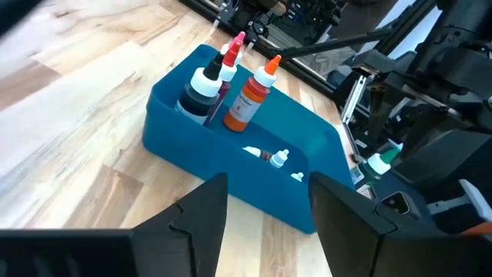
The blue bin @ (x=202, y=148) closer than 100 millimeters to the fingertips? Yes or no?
no
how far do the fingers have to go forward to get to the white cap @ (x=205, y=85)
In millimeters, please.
~137 millimeters
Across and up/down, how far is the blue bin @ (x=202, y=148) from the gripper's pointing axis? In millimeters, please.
left: 55 millimeters, down: 36 millimeters
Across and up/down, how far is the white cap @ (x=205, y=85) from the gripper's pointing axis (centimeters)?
left: 5.0 centimeters, up: 2.5 centimeters
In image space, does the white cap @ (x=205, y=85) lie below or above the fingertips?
above
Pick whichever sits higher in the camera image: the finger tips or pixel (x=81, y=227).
the finger tips
